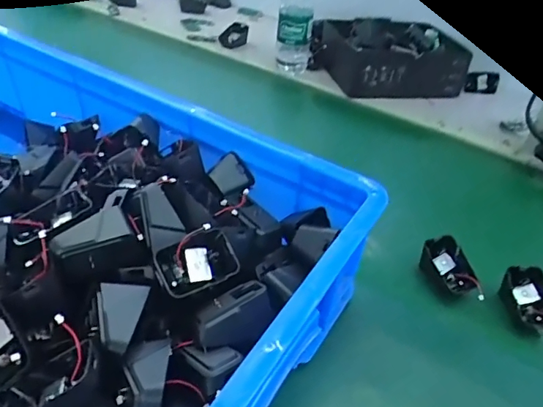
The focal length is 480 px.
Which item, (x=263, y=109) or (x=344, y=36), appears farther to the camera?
(x=263, y=109)

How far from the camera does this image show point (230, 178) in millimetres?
494

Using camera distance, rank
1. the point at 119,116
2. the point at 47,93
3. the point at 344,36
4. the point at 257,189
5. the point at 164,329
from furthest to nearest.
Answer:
the point at 344,36
the point at 47,93
the point at 119,116
the point at 257,189
the point at 164,329

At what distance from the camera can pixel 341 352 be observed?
0.47m

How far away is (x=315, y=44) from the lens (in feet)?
3.39

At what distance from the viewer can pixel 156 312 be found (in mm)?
385

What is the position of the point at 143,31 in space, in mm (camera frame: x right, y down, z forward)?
(-308, -414, 1143)

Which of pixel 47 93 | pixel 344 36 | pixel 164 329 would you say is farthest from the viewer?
pixel 344 36

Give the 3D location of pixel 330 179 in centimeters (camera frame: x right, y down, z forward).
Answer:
(5.7, -2.3, 45.8)

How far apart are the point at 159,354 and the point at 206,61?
913mm

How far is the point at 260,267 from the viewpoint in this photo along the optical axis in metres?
0.43

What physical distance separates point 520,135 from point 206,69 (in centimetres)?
70.1

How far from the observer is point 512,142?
0.82 meters

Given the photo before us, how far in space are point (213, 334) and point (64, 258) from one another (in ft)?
0.45

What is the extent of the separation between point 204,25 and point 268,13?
18.2cm

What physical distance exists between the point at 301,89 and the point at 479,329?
2.112ft

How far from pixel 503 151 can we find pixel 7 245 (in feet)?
2.63

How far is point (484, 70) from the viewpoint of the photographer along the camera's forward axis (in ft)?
3.34

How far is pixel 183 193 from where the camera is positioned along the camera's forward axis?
1.466 ft

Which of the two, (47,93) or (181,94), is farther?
(181,94)

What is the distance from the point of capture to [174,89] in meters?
1.20

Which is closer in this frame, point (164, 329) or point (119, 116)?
point (164, 329)

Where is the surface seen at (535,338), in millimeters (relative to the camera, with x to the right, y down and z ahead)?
(291, 149, 525)
